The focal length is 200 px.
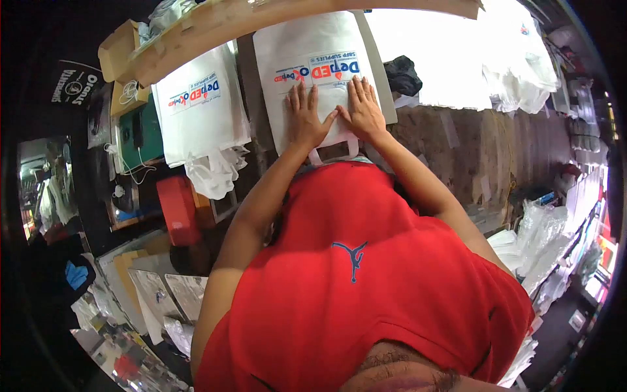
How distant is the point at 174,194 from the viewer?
91.2 cm

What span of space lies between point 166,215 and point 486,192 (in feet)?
8.02

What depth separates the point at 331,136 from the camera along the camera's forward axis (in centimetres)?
52.5

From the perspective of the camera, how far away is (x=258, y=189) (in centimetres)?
39.1

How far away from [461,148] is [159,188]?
2.16m

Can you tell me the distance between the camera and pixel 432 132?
4.262 feet

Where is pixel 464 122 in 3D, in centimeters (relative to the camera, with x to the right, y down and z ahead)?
(123.6, -56.8, 125.4)

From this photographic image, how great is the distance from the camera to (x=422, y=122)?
1279 mm

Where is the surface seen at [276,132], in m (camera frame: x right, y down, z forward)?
(-0.099, -0.156, 0.509)

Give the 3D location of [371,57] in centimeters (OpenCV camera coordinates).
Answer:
(15.6, -36.4, 44.5)

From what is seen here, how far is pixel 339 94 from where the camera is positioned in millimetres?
477

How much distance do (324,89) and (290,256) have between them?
42.1 centimetres

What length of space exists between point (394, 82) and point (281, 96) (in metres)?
0.36

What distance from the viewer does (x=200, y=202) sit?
1.00 meters

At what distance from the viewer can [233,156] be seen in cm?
67.6

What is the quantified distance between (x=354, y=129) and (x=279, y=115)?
0.20 metres

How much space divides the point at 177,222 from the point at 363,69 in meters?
1.13

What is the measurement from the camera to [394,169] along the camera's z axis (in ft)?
1.42
